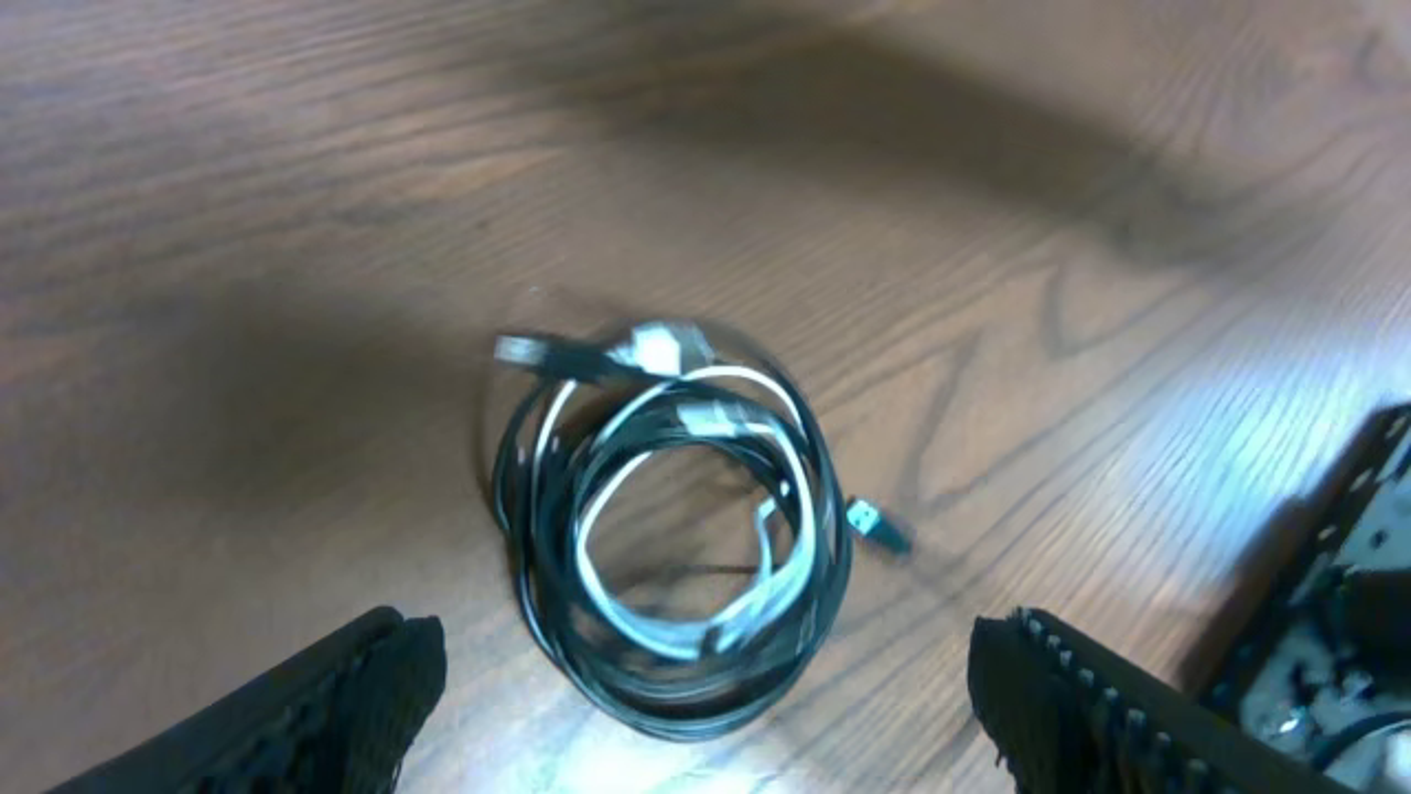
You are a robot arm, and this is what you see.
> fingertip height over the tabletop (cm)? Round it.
The tips are 19 cm up.
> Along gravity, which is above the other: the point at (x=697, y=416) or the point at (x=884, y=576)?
It's the point at (x=697, y=416).
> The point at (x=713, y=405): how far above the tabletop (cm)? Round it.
It's 2 cm up.
